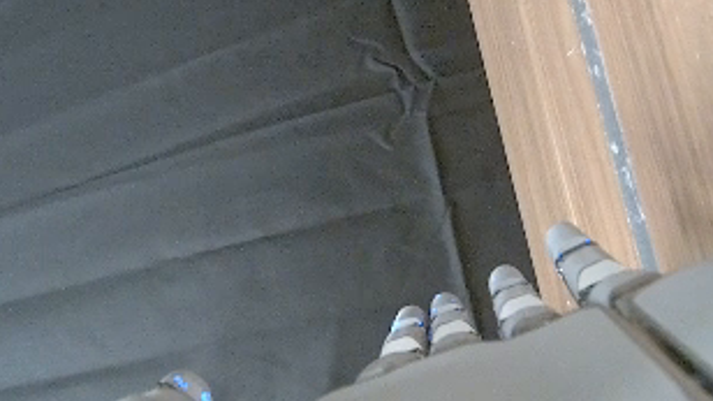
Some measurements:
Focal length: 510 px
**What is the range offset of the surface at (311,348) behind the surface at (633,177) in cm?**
25.6

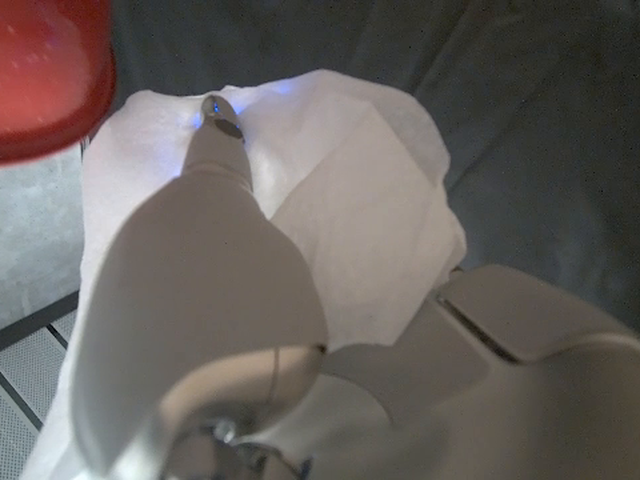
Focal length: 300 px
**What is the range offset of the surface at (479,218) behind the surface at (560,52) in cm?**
7.0

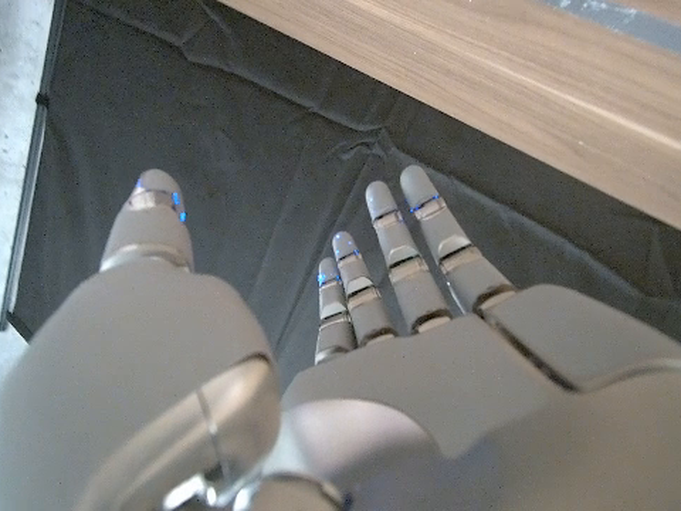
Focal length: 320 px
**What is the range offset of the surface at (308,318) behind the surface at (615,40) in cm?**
31.5

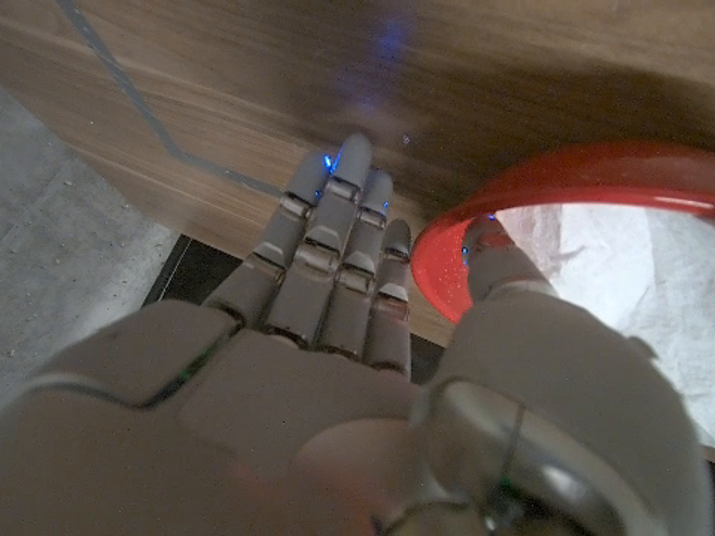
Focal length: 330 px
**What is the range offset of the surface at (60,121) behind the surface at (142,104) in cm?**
10.0

